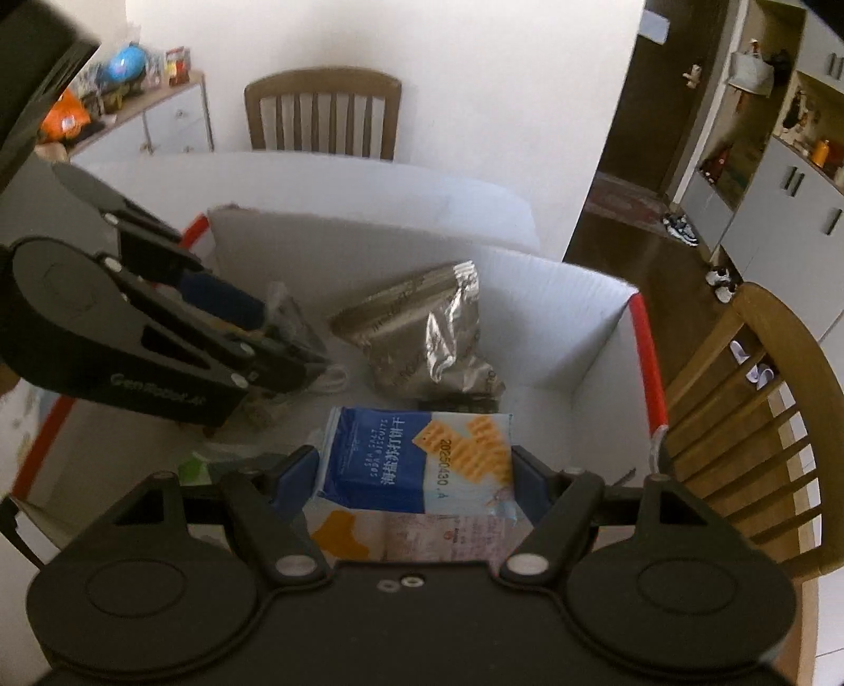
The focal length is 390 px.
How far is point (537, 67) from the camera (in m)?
0.81
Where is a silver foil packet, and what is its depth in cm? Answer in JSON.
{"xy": [417, 332], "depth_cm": 22.9}
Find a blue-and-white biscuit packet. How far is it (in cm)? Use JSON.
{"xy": [391, 460], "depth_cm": 13.4}
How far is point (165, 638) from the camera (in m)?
0.03
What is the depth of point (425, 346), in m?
0.23
